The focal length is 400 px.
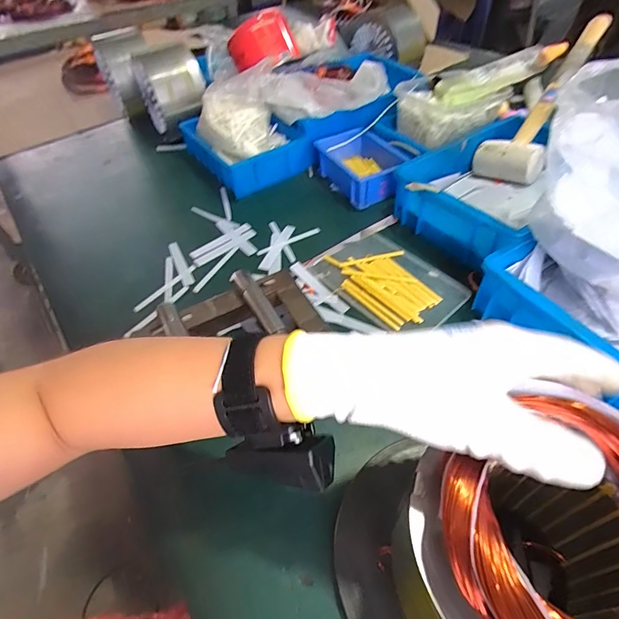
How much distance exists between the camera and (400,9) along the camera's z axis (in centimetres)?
85.1

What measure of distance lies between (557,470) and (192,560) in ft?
0.984

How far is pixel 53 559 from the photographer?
3.374ft

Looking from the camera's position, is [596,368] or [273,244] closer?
[596,368]

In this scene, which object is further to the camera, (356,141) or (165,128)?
(165,128)

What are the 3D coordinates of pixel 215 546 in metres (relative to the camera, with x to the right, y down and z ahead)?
(-0.081, 0.205, 0.343)

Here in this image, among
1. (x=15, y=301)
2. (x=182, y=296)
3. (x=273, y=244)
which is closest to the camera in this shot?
(x=182, y=296)

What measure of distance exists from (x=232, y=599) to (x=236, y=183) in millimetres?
533

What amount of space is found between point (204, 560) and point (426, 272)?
40.7 centimetres

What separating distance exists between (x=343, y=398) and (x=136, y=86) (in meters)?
0.832

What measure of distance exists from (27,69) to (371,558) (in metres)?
1.387

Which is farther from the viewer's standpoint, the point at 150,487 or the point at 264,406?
the point at 150,487

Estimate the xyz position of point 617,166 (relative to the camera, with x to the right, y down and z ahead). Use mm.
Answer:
(253, -117, 326)

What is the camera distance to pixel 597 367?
213 millimetres

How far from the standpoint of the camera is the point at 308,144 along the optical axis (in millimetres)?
655

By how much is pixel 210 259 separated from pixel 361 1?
802mm

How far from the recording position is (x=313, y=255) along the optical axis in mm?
558

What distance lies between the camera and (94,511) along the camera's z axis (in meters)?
1.128

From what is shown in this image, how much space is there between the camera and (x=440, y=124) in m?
0.596

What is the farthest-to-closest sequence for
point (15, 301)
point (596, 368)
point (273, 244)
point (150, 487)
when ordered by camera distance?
1. point (15, 301)
2. point (273, 244)
3. point (150, 487)
4. point (596, 368)

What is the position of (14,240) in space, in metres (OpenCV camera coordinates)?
(-1.316, -0.305, 1.767)

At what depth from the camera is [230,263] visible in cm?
54.8

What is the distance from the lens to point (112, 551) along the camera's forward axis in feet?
3.414
